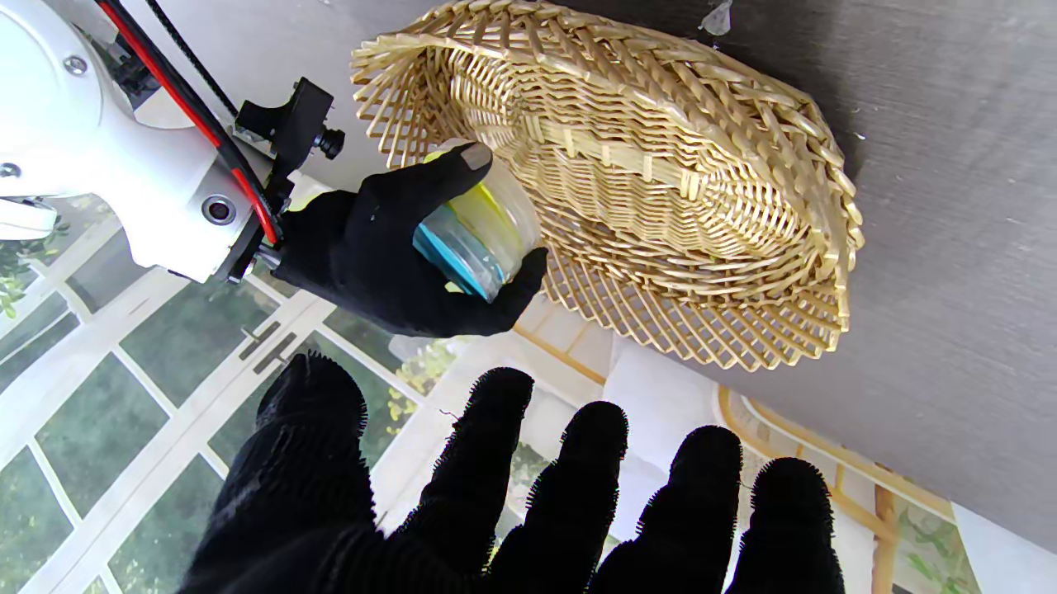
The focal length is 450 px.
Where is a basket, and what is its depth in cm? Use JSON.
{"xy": [673, 157], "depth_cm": 25.2}
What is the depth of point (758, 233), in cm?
26.2
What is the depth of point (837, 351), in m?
0.332
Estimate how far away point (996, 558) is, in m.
0.409
